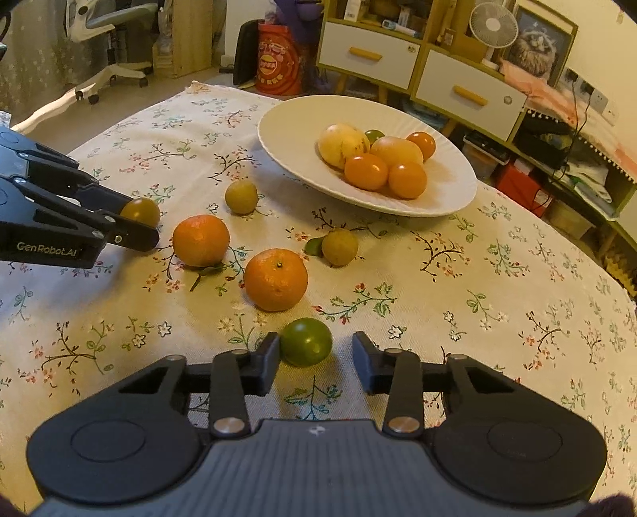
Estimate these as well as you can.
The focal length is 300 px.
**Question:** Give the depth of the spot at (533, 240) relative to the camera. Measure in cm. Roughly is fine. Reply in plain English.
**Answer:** Somewhere near 27 cm.

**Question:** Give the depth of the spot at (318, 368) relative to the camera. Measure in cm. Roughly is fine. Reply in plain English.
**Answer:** Somewhere near 16 cm.

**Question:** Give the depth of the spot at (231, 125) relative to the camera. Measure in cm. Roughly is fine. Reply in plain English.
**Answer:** Somewhere near 31 cm.

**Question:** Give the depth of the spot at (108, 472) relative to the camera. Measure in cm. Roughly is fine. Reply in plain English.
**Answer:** Somewhere near 3 cm.

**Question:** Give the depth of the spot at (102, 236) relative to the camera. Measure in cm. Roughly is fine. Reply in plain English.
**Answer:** Somewhere near 12 cm.

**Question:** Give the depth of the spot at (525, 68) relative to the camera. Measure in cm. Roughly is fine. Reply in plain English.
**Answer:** Somewhere near 73 cm.

